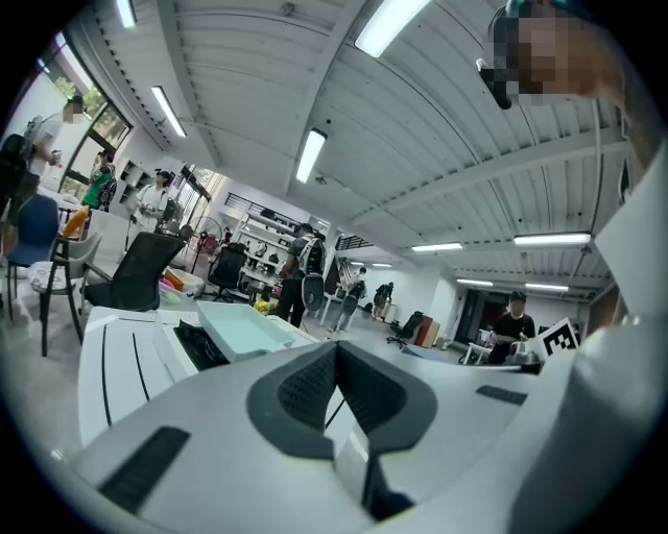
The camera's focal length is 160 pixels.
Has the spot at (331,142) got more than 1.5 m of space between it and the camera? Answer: Yes.
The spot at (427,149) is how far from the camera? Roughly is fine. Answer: Somewhere near 1.5 m.
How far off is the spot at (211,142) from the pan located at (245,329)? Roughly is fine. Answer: That's roughly 3.9 m.
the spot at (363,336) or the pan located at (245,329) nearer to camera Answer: It looks like the pan located at (245,329) is nearer.
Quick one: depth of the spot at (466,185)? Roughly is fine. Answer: Around 1.5 m.
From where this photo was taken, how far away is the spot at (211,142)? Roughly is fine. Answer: Approximately 2.2 m.
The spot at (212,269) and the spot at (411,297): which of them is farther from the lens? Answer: the spot at (411,297)
